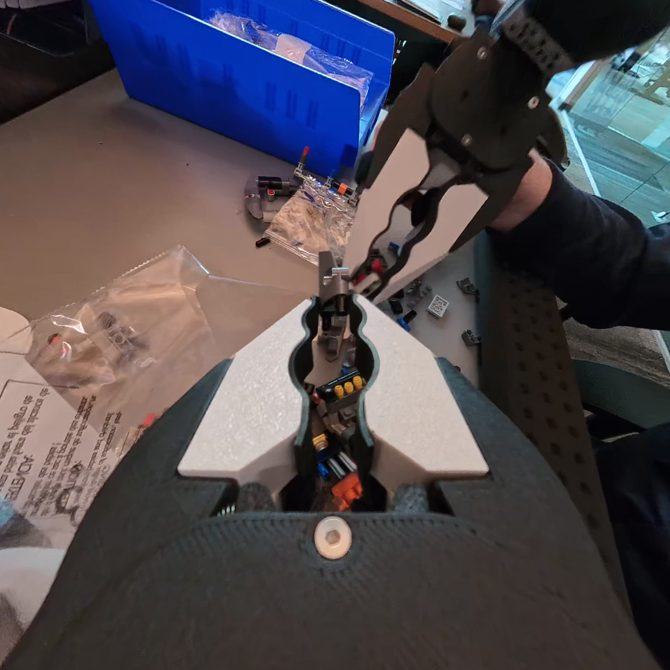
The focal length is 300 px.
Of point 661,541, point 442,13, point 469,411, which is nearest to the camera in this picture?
point 469,411

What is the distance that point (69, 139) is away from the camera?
29.6cm

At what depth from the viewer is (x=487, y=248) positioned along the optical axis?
342 mm

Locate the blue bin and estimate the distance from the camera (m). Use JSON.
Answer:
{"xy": [249, 82], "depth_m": 0.299}

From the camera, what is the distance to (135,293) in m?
0.197

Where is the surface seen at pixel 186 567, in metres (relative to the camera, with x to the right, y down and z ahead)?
(-0.023, 0.036, 0.047)

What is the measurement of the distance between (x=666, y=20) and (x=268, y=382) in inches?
6.99

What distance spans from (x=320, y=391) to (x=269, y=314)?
89 millimetres

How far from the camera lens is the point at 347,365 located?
24.7 centimetres

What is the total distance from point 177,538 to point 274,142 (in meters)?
0.399

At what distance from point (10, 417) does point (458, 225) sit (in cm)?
26.3

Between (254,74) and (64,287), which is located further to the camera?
(254,74)

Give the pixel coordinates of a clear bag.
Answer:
[134, 313]

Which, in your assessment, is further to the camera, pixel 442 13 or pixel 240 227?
pixel 442 13

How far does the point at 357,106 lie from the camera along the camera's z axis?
0.287 m

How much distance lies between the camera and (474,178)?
7.24 inches

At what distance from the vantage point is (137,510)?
0.188 feet

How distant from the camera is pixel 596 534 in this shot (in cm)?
21.0

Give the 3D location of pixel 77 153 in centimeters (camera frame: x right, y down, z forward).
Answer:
(-25.1, -17.8, 28.9)
